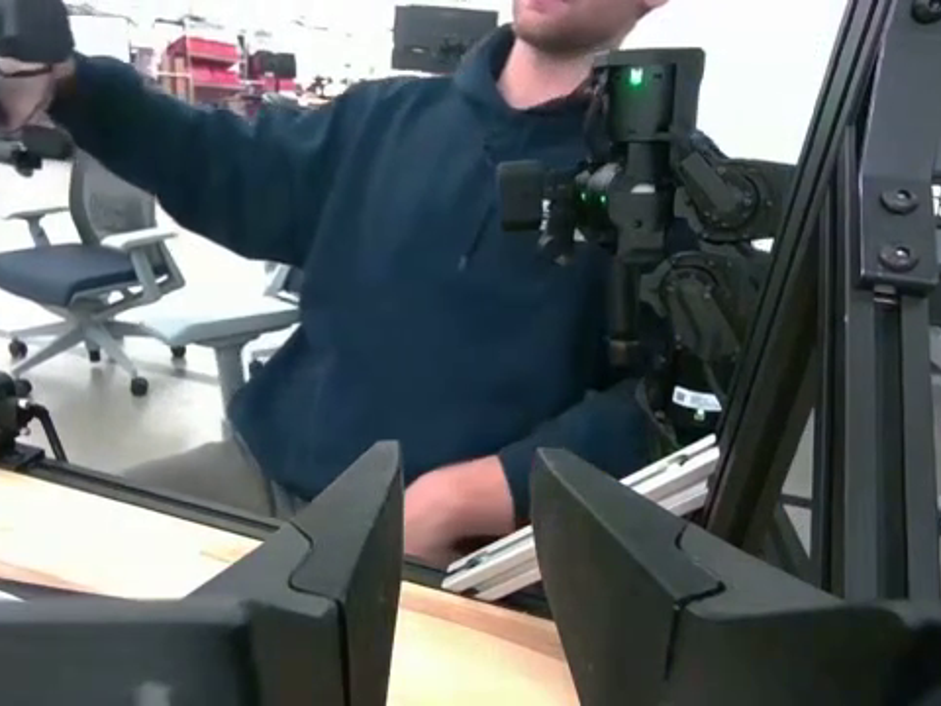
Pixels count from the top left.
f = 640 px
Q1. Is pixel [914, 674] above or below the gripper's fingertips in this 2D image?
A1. Pixel [914, 674] appears below the gripper's fingertips in the 2D image.

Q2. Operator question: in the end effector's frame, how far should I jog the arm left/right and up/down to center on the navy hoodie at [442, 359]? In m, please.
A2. It's 0.014 metres to the right and 0.127 metres down.

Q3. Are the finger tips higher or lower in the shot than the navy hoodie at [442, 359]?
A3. In the shot, the finger tips appear lower than the navy hoodie at [442, 359].

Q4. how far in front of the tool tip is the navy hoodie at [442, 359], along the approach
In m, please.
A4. Looks like 0.408 metres.

